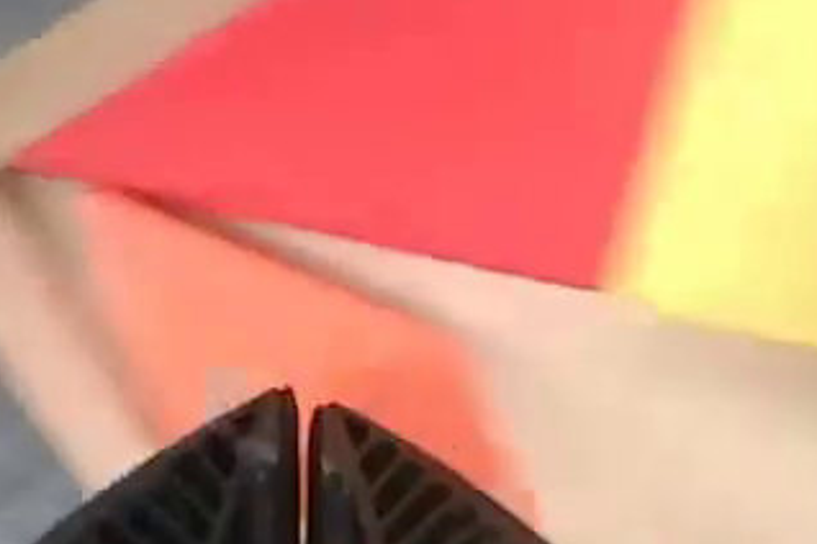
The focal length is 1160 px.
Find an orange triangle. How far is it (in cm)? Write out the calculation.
Position in the image: (219, 322)
Edges: (96, 298), (515, 473)
Size in pixels = √((515 − 96)² + (473 − 298)²) = 454 px
Actual size ≈ 5.5 cm
Depth = focal length × actual size ÷ size in pixels = 1160 × 5.5 ÷ 454 = 14.1 cm
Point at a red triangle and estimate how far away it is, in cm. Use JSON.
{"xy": [440, 96], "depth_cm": 12.9}
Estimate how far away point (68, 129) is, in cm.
12.6
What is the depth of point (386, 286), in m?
0.139
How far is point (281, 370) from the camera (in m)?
0.138
